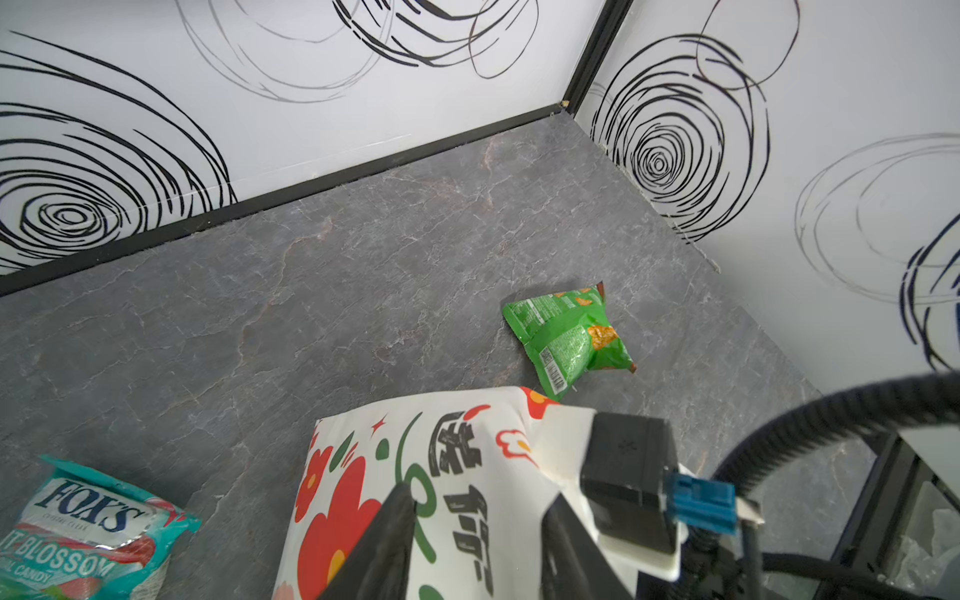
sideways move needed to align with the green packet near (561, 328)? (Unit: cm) From here, 9.6 centimetres to the right.
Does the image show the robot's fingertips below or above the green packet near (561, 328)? The robot's fingertips appear below the green packet near (561, 328) in the image.
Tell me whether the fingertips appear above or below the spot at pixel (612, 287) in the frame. In the frame, the fingertips are below the spot at pixel (612, 287).
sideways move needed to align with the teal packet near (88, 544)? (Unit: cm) From here, 25.9 centimetres to the left.
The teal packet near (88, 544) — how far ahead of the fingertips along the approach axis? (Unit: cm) Approximately 6.9 centimetres.
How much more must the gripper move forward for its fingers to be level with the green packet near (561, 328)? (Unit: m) 0.265 metres.
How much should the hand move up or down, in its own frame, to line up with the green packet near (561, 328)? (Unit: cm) The gripper should go 10.6 centimetres down.
